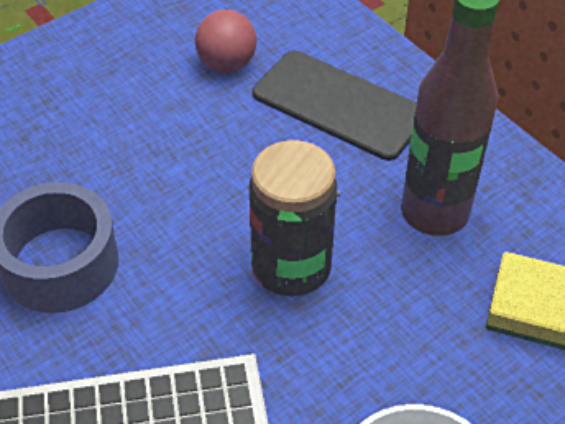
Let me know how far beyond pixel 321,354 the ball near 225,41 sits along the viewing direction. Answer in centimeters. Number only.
15.8
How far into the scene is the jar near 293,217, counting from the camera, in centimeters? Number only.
73.5
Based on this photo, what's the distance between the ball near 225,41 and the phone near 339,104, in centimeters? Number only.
12.2
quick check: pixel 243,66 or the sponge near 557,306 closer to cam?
sponge near 557,306
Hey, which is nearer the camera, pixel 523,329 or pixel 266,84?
pixel 523,329
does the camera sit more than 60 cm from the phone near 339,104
Yep.
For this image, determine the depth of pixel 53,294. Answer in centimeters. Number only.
78.5
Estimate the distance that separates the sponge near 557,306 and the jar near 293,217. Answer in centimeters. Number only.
22.1
